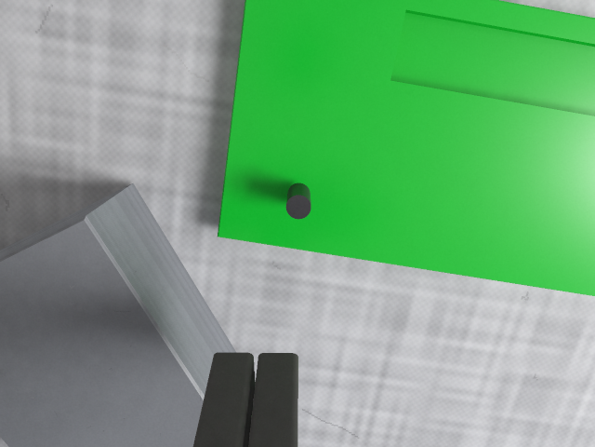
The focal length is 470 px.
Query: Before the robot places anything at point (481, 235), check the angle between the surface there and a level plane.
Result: 0 degrees
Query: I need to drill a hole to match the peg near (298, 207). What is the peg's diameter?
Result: 0.8 centimetres
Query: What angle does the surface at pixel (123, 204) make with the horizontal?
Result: 90 degrees
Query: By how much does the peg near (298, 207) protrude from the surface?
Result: 1.6 centimetres
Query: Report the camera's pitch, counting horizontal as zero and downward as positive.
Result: 71 degrees
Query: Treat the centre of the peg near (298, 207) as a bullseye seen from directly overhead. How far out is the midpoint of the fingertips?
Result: 3.6 centimetres
